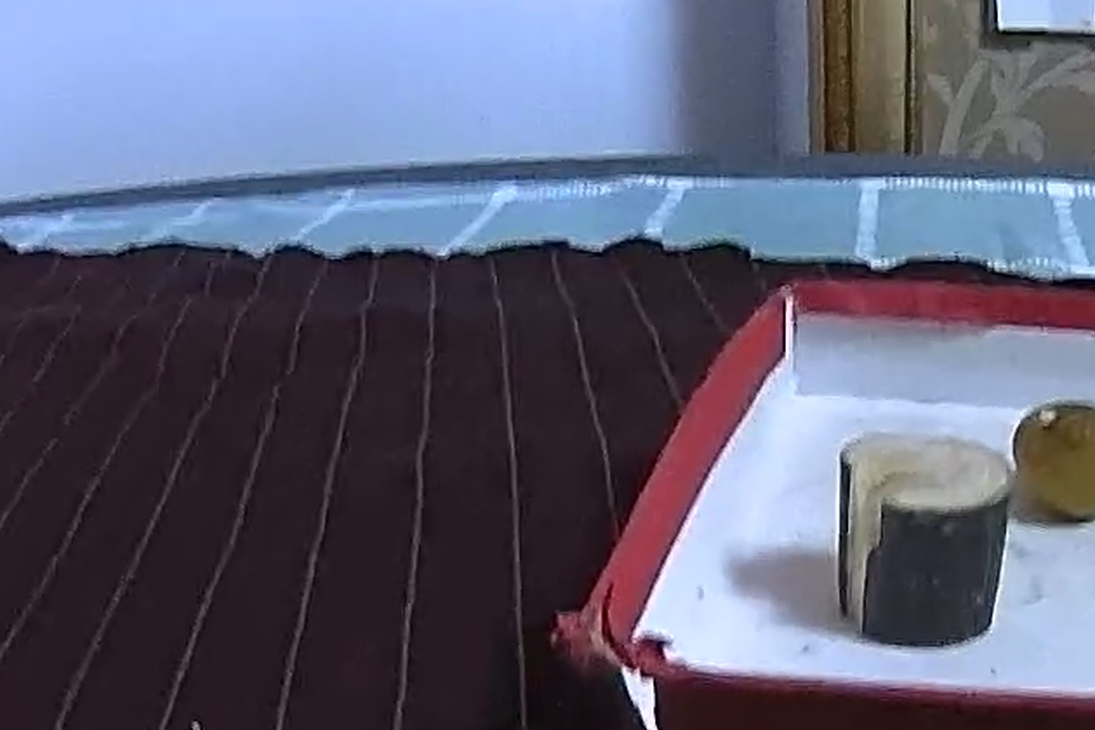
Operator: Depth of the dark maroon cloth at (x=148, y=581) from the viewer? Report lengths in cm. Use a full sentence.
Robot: Seen from the camera, the dark maroon cloth at (x=148, y=581) lies at a depth of 29.7cm.
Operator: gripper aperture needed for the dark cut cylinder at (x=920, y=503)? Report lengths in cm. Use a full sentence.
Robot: The true width of the dark cut cylinder at (x=920, y=503) is 3.2cm.
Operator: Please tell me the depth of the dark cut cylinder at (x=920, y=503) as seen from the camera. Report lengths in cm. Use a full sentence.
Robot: The camera sees the dark cut cylinder at (x=920, y=503) at a depth of 24.7cm.
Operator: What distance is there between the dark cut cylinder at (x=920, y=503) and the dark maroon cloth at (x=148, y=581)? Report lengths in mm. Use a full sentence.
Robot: A straight line from the dark cut cylinder at (x=920, y=503) to the dark maroon cloth at (x=148, y=581) would be 186mm long.
